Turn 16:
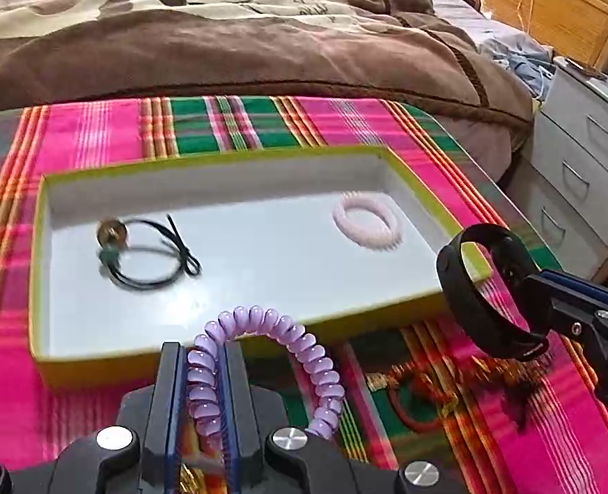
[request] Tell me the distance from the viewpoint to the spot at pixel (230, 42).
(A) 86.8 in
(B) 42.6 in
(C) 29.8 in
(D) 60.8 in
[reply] C
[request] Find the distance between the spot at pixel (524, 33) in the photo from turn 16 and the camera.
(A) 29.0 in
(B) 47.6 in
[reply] B
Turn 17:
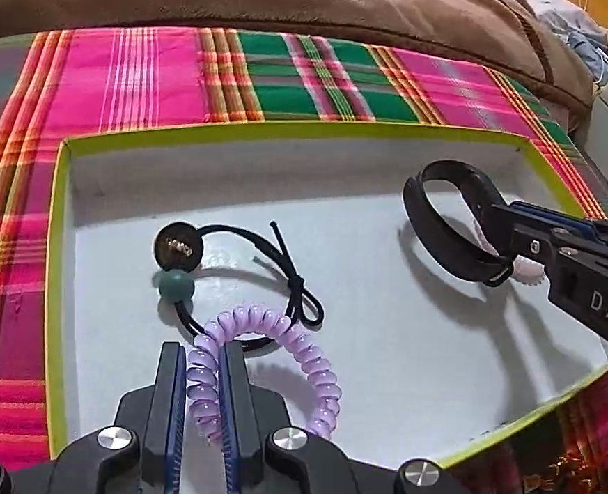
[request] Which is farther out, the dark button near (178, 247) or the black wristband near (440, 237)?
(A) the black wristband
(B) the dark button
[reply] A
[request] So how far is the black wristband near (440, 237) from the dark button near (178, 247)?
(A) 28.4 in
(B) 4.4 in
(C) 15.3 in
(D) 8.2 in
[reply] B
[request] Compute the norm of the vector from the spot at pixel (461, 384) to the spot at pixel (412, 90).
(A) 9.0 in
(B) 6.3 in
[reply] A
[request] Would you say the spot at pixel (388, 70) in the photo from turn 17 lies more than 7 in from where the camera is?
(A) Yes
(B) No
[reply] A
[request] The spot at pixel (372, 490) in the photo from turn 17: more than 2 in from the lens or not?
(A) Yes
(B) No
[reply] A
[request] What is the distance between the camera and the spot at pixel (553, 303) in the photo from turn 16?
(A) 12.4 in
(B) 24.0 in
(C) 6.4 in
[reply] C
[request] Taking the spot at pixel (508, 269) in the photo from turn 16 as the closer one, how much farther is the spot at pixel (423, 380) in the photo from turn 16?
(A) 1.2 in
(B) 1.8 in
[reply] B
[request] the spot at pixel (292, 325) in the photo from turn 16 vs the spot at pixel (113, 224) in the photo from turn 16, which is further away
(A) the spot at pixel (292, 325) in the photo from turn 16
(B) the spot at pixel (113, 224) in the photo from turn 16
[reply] B
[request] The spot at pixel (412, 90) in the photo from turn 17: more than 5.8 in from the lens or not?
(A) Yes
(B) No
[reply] A
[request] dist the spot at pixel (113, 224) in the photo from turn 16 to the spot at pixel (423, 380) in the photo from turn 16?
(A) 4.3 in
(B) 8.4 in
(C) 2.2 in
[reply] B
